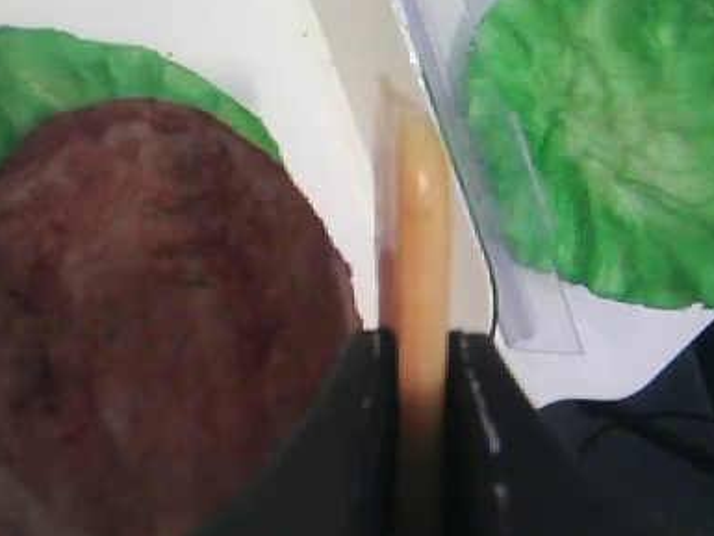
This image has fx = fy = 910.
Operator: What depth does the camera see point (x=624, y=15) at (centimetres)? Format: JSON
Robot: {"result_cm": 24.5}
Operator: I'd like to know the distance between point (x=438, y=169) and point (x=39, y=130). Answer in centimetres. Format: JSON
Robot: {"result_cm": 11.0}
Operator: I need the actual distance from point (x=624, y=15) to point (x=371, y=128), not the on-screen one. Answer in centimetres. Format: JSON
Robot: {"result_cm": 7.8}
